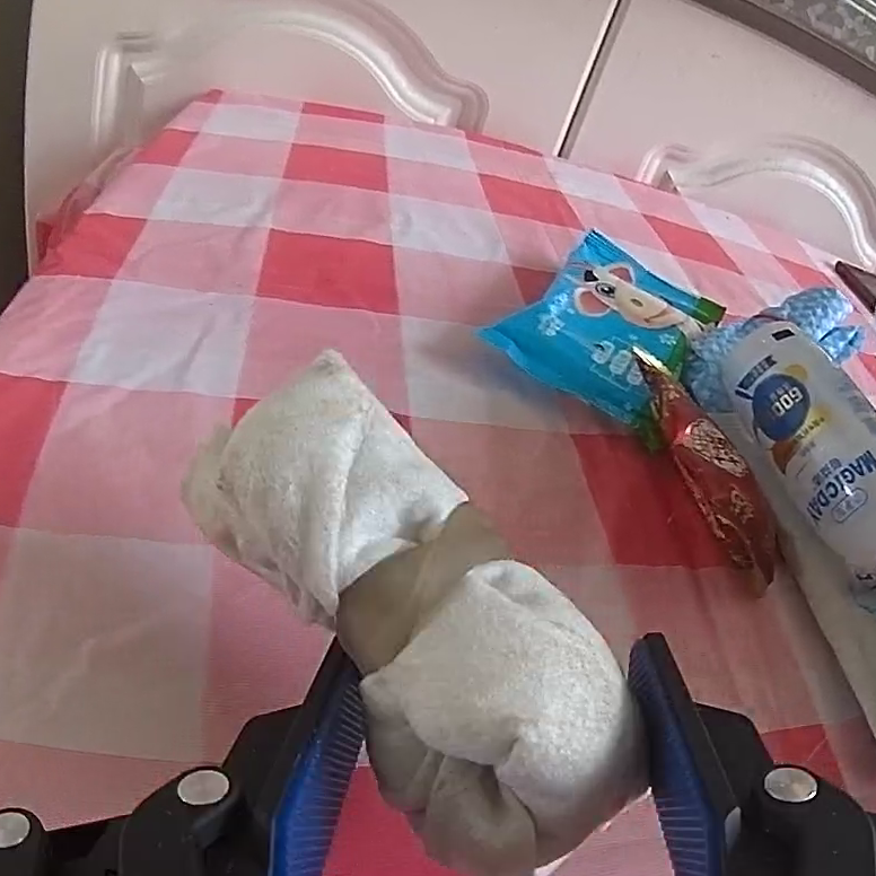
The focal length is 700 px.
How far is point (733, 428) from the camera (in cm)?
24.7
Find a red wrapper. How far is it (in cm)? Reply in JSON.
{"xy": [712, 467], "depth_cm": 20.0}
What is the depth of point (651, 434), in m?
0.24
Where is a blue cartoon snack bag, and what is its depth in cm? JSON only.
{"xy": [605, 309], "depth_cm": 27.3}
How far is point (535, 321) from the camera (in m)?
0.25
